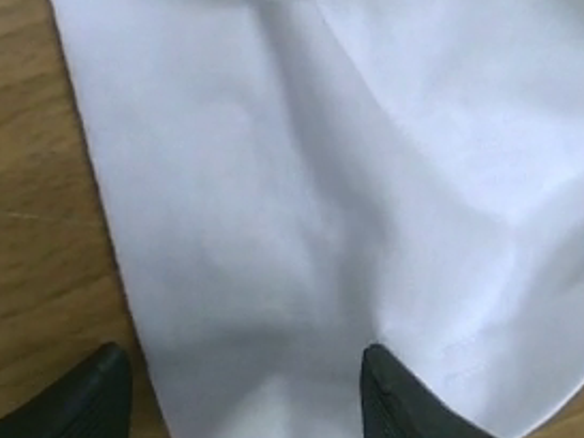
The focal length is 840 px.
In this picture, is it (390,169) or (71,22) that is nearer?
(71,22)

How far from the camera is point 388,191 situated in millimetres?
150

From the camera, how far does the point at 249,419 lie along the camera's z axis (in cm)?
16.1

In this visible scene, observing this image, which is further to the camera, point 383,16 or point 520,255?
point 520,255

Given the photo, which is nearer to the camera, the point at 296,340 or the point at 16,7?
the point at 16,7

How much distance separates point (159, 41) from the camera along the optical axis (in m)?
0.134

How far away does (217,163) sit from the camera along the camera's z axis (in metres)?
0.143

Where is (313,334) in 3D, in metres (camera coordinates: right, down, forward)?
(0.004, 0.022, 0.159)

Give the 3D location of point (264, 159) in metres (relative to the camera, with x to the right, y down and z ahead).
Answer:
(-0.005, -0.010, 0.145)

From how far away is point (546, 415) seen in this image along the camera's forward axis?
0.575ft

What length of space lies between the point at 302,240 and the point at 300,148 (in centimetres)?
1.7

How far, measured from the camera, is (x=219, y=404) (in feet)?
0.522

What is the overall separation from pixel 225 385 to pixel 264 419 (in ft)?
0.036

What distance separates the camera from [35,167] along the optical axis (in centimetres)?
13.5

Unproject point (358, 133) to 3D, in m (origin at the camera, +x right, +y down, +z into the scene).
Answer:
(0.011, -0.015, 0.146)

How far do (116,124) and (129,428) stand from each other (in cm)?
5.7

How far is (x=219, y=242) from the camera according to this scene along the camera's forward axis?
147 mm

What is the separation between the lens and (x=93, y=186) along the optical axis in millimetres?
139

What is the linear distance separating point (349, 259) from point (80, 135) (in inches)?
2.05

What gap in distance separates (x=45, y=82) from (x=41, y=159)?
0.49 inches

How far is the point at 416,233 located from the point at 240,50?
0.046 metres
